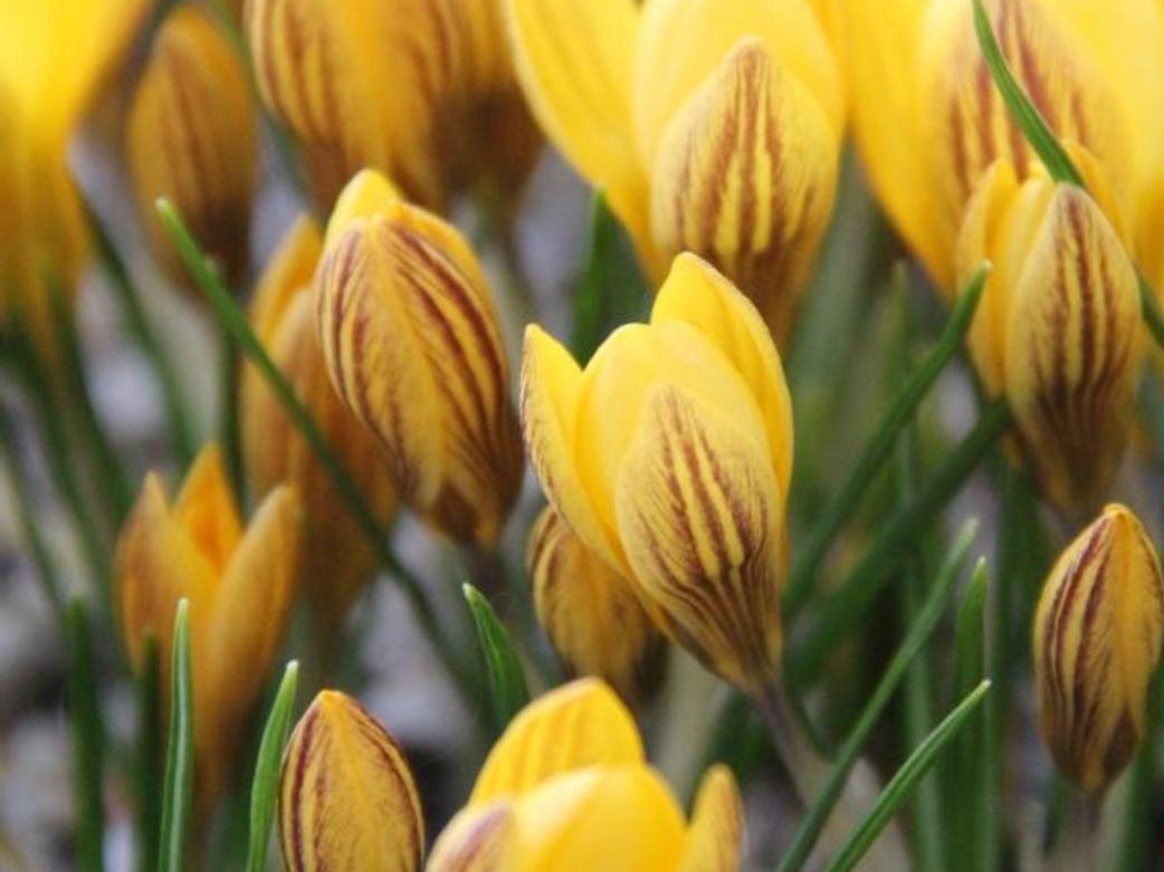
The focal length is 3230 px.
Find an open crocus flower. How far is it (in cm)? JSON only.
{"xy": [693, 92], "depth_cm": 26.4}
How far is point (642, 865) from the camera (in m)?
0.228
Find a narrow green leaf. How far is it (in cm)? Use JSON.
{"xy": [317, 446], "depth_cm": 27.7}
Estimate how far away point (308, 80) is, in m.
0.286
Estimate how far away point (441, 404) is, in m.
0.262
